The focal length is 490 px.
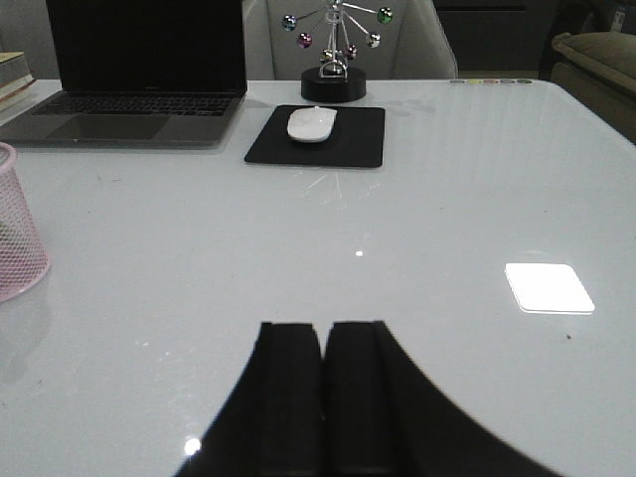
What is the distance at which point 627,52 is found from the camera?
1287mm

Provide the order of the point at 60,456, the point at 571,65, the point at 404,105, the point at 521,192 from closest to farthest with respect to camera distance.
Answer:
the point at 60,456 < the point at 521,192 < the point at 404,105 < the point at 571,65

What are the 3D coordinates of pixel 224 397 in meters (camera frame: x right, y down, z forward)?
(-0.055, 0.103, 0.297)

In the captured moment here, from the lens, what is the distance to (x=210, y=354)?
0.33m

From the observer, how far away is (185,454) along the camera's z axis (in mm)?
266

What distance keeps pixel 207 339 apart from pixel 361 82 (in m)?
0.55

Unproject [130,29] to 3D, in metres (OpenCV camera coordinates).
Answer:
(-0.282, -0.303, 0.757)

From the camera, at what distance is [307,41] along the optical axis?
0.78 meters

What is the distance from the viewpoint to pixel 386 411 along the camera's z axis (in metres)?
0.09

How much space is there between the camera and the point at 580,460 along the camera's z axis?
0.850 ft

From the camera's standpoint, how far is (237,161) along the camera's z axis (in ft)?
1.91

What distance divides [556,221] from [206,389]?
1.143ft

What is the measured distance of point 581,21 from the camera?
5.947 feet

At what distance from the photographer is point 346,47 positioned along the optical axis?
30.55 inches

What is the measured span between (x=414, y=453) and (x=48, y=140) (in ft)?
2.19

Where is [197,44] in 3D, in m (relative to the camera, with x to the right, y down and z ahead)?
(-0.181, -0.282, 0.760)

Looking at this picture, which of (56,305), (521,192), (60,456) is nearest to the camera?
(60,456)

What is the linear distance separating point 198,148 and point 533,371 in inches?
17.98

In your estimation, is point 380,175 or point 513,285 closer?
point 513,285

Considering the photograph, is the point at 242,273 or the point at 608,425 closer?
the point at 608,425

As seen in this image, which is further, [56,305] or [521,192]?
[521,192]

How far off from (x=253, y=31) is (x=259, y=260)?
26.98 inches

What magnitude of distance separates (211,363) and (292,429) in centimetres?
25.4
